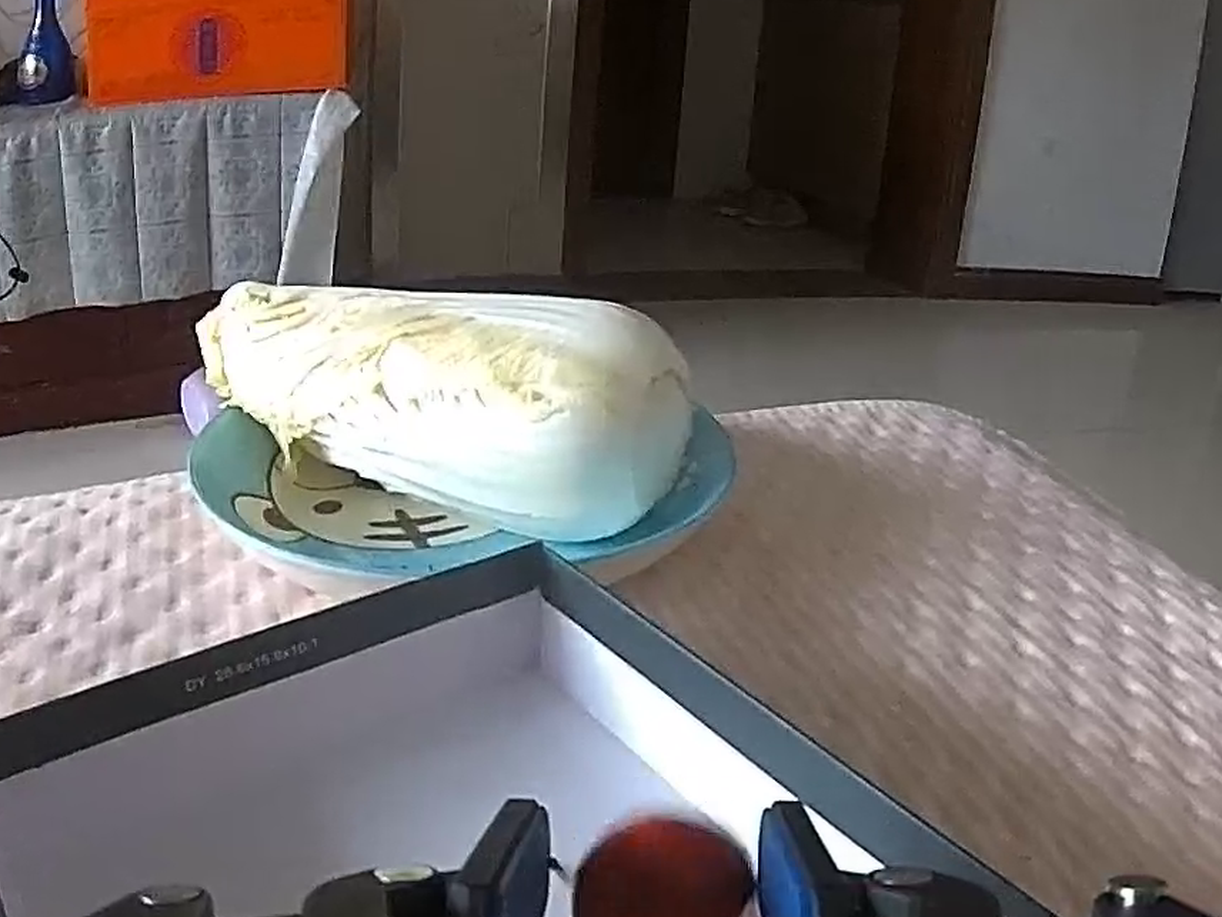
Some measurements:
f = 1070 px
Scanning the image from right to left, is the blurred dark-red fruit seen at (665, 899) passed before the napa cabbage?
Yes

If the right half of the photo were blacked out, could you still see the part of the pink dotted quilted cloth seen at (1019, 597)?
No

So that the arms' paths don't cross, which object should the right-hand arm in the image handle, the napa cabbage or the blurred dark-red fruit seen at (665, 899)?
The blurred dark-red fruit

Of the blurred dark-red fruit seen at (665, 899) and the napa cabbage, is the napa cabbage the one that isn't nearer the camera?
Yes

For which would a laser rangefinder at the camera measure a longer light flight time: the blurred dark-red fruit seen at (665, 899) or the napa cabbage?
The napa cabbage

